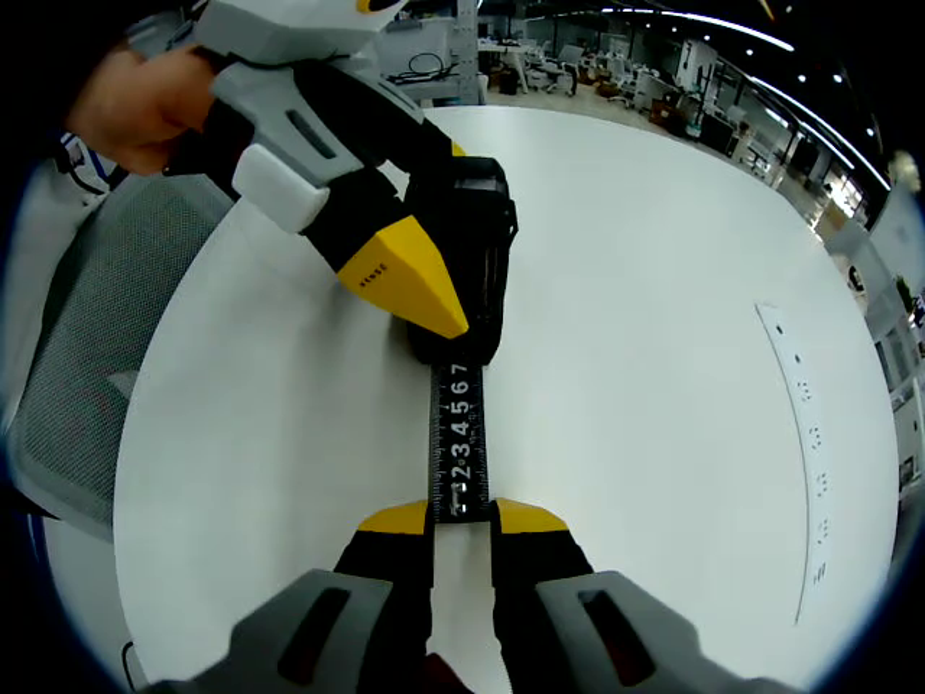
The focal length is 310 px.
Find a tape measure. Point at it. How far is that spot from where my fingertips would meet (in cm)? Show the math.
Where the fingertips would meet: pixel (477, 496), depth ≈ 12.5 cm
Tape measure: pixel (460, 499), depth ≈ 11.1 cm
Ahead = object depth - fingertip depth = 11.1 - 12.5 = -1.4 cm
Right of the fingertips ≈ -0.7 cm
Down from the fingertips ≈ -0.6 cm
Distance = √(ahead² + right² + down²) = √((-1.4)² + (-0.7)² + (-0.6)²) = 1.7 cm
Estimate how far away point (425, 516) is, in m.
0.09
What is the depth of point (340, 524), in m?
0.12
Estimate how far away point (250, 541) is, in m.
0.11
